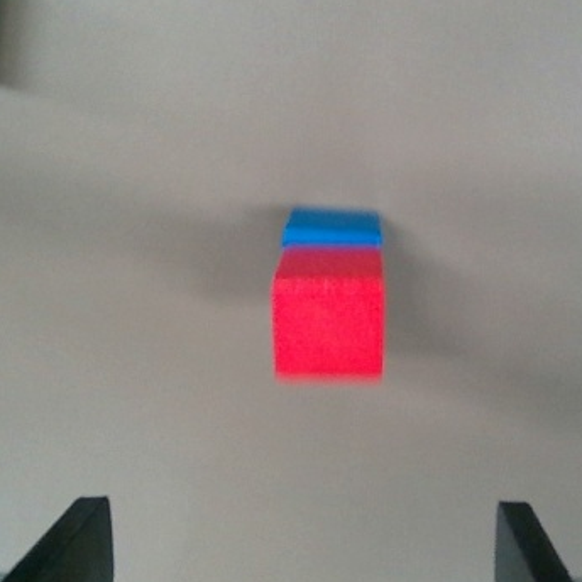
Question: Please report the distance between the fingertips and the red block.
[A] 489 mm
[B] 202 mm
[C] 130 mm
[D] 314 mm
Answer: [C]

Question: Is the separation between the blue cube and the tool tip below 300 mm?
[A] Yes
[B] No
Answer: [A]

